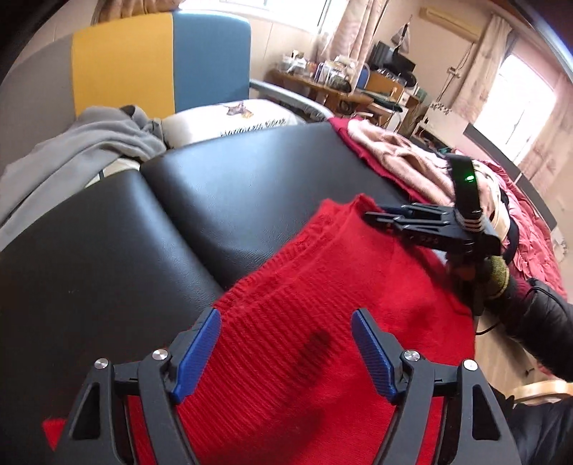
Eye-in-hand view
For this image, is the camera closer to the cluttered desk at pixel (x=340, y=82) or not, when compared with the surface at (x=401, y=170)? Return JSON.

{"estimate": false}

does the red knit sweater at pixel (x=322, y=304) exceed 3 inches in distance from the camera
Return JSON.

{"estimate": true}

Where along the depth axis is the surface at (x=420, y=200), counting from the camera? Use inches. Roughly is fine. Return JSON.

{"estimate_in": 15}

Along the viewing direction, how far away is the surface at (x=198, y=407)? Use inches. Roughly is fine. Return JSON.

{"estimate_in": 4}

Calculate the distance from the cluttered desk at pixel (x=340, y=82) to the surface at (x=198, y=407). Use inches. Roughly is fine. Return JSON.

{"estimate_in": 53}

what depth is the surface at (x=195, y=292) at
Use inches. Roughly is fine. Return JSON.

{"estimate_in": 8}

